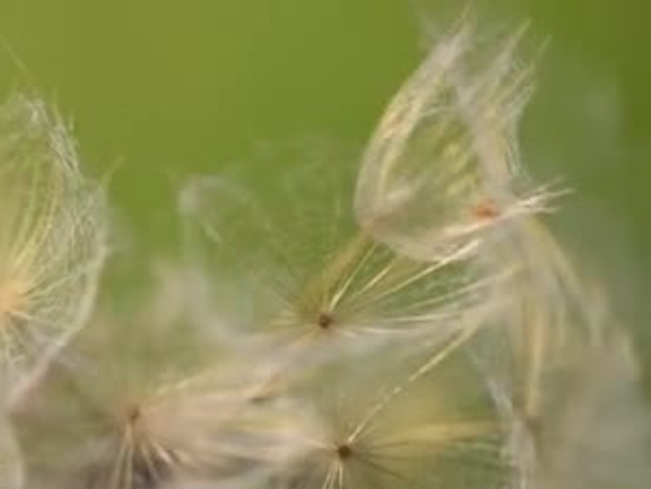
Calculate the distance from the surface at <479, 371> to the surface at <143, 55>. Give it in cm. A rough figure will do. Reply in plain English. Measured in 3D, the distance from the surface at <479, 371> to the surface at <143, 55> is 6 cm.
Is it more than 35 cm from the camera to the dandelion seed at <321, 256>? No
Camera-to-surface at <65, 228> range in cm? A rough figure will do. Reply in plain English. In camera coordinates, the surface at <65, 228> has a depth of 17 cm.
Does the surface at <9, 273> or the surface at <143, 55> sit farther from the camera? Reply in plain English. Of the surface at <9, 273> and the surface at <143, 55>, the more remote from the camera is the surface at <143, 55>.
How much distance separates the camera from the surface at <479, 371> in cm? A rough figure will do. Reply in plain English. In this image, the depth of the surface at <479, 371> is roughly 17 cm.
